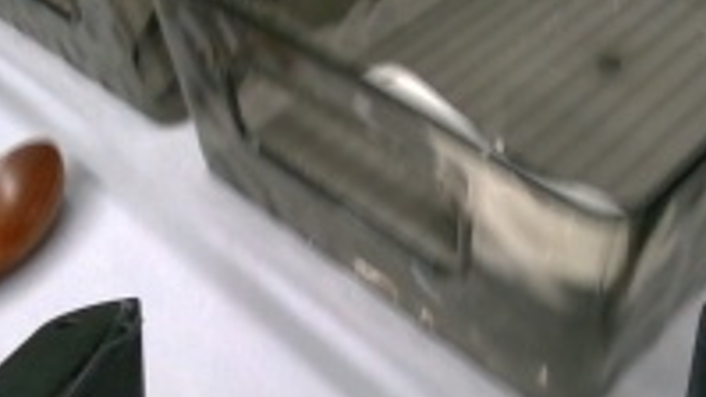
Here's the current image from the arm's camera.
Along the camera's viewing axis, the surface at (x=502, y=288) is 6.6 inches out.
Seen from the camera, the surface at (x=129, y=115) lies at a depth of 11.4 inches.
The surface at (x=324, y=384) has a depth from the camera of 7.9 inches.
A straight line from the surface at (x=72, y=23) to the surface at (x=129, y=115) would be 1.5 inches long.
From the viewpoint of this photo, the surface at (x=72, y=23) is 11.1 inches away.
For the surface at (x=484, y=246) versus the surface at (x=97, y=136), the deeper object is the surface at (x=97, y=136).
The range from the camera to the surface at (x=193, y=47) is 8.5 inches.
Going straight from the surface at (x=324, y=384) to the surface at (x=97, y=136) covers 5.5 inches.
